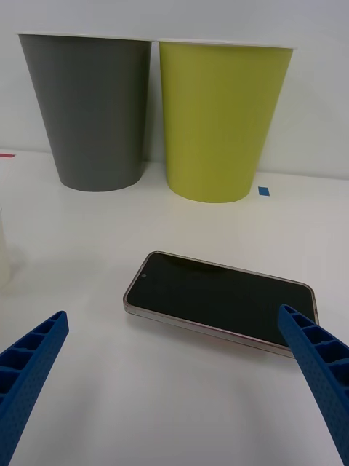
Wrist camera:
Query: Looking at the picture, what's the actual width of the gray bin at column 90, row 110, in centimetres? Tell me briefly.
Result: About 17.0 centimetres across.
Query: how far is the light green bin at column 222, row 117 from the gray bin at column 90, row 110 in real life
Measure in centimetres. Tell me briefly.
Result: About 19.3 centimetres.
Query: which one closer to camera, the light green bin at column 222, row 117 or the phone? Answer in a sentence.
Result: The phone is the nearer one.
Query: How much distance separates the camera from the gray bin at column 90, row 110, in centimetres? Tell me briefly.
Result: 42.0 centimetres or so.
